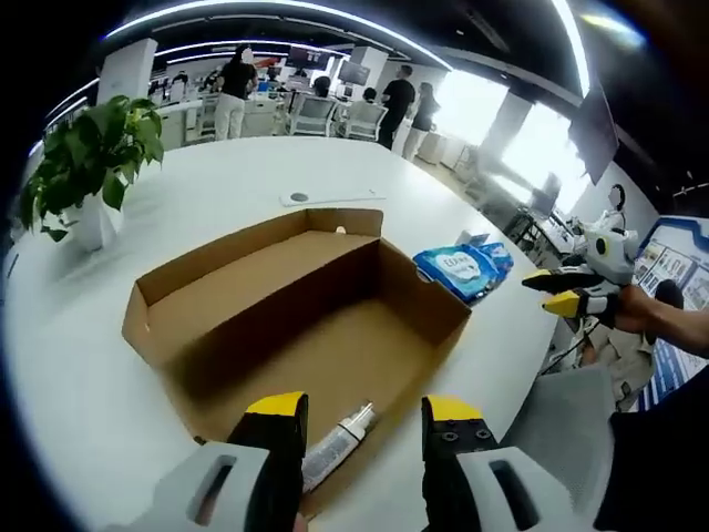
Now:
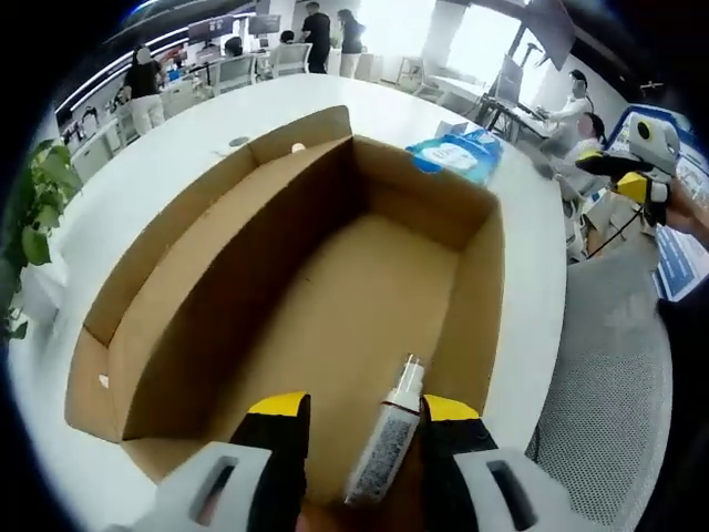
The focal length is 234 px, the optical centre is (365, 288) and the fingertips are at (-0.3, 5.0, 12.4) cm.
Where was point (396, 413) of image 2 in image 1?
[343, 433]
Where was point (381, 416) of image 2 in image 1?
[333, 432]
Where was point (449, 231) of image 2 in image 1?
[430, 328]
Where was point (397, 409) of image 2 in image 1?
[346, 432]
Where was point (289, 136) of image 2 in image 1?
[337, 219]
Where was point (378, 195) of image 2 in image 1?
[388, 286]
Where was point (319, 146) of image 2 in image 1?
[355, 238]
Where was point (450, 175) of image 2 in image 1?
[440, 288]
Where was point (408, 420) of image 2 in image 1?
[350, 441]
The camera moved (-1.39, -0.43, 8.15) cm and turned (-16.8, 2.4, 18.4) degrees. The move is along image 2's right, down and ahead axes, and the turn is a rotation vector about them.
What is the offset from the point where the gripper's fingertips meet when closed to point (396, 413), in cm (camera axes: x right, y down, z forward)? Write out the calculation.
Same point in image 1: (343, 433)
Lens distortion: too large to triangulate
Depth by eye ≈ 13.6 cm
Right of the camera ≈ 2.0 cm
Down from the camera ≈ 8.1 cm
From the fingertips = (right, down, depth) − fingertips = (2.0, 8.1, 13.6) − (-0.3, 5.0, 12.4) = (2.3, 3.1, 1.2) cm
Between the fingers? no
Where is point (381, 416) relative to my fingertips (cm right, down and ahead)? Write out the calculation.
Same point in image 1: (333, 432)
Lens distortion: too large to triangulate
Depth by eye ≈ 13.9 cm
Right of the camera ≈ 1.1 cm
Down from the camera ≈ 8.5 cm
From the fingertips = (right, down, depth) − fingertips = (1.1, 8.5, 13.9) − (-0.3, 5.0, 12.4) = (1.4, 3.5, 1.5) cm
Between the fingers? no
